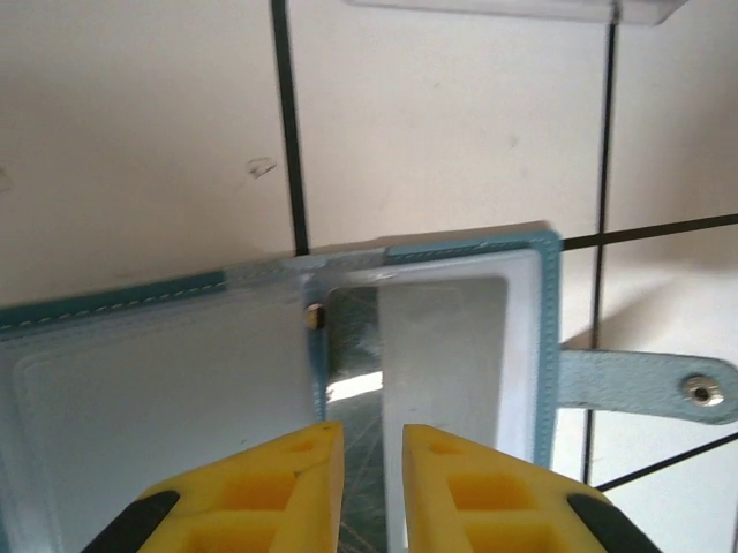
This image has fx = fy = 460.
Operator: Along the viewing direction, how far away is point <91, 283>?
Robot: Roughly 0.100 m.
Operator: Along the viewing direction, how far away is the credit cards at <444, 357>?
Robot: Roughly 0.134 m.
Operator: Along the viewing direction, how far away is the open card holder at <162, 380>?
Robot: Roughly 0.110 m.
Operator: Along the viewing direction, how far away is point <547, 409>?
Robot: Roughly 0.153 m.
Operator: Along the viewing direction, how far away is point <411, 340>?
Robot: Roughly 0.129 m.
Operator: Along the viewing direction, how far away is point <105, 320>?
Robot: Roughly 0.103 m.
